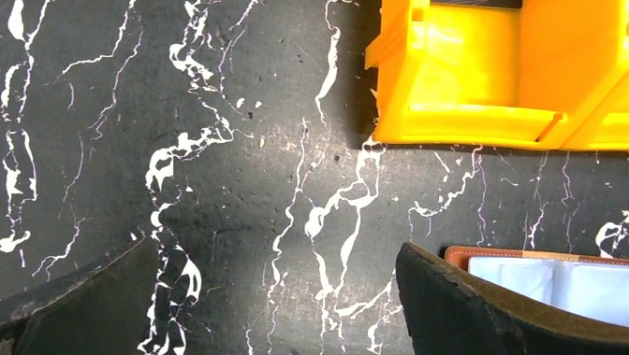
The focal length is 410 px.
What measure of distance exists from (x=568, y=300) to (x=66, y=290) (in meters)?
0.30

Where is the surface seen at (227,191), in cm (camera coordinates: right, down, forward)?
(-5.7, 0.9, 26.1)

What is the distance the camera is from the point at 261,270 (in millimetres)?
263

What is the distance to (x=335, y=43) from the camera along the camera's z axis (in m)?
0.28

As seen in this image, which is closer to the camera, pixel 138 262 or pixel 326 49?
pixel 138 262

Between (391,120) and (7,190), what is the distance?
0.24 m

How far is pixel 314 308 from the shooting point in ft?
0.88

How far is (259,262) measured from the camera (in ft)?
0.86

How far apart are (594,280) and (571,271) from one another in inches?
0.74

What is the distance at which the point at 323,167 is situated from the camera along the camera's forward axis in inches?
10.72

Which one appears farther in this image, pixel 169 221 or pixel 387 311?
pixel 387 311

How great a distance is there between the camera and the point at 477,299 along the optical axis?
0.09m

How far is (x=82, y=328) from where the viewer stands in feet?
0.29

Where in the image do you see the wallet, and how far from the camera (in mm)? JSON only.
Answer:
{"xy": [566, 288], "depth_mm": 281}

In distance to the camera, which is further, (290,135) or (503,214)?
(503,214)

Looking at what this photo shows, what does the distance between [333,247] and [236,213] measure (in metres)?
0.07

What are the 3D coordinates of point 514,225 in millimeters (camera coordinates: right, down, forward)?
(141, 35, 296)

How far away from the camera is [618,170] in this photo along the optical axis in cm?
31.2
